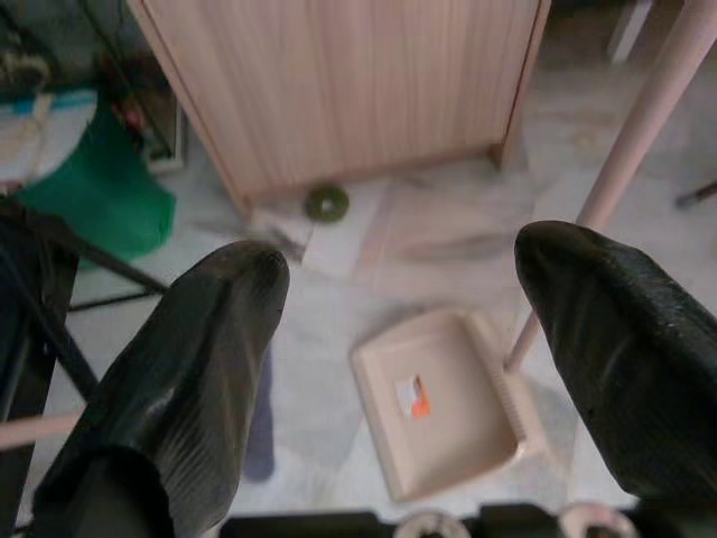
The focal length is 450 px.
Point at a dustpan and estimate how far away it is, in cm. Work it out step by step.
Pixel: (443, 405)
Edges: (368, 424), (523, 378)
Size in the image = sqrt((523 - 368)^2 + (424 - 378)^2) = 162 px
Actual size: about 25.9 cm
Depth = focal length * actual size / size in the image = 450 * 25.9 / 162 = 71.9 cm
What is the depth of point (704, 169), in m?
0.937
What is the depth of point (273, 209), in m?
1.005
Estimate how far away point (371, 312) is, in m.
0.858
